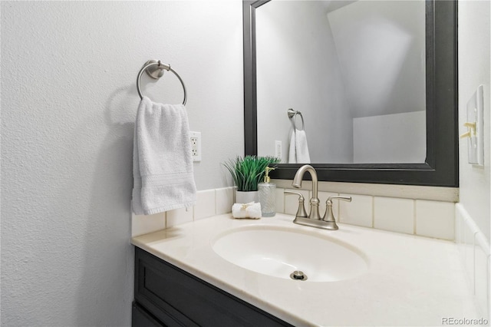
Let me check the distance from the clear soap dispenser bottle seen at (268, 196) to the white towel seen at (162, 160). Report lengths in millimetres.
A straight line from the clear soap dispenser bottle seen at (268, 196) to the white towel seen at (162, 160) would be 410 millimetres long.
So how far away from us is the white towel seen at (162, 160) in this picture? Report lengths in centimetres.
In camera coordinates, the white towel seen at (162, 160) has a depth of 78.3 centimetres.
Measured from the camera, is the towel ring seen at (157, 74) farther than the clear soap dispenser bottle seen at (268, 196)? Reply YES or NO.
NO
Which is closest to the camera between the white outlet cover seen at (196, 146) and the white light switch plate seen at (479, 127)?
Depth-wise, of the white outlet cover seen at (196, 146) and the white light switch plate seen at (479, 127), the nearer is the white light switch plate.
